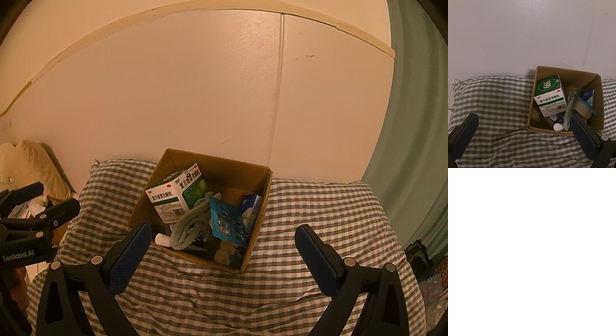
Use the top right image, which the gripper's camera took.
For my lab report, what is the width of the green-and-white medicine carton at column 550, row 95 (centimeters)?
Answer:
Approximately 7.6 centimeters
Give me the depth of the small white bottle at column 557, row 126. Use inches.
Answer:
Approximately 9.7 inches
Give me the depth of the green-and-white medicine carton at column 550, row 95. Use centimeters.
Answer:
Approximately 27.3 centimeters
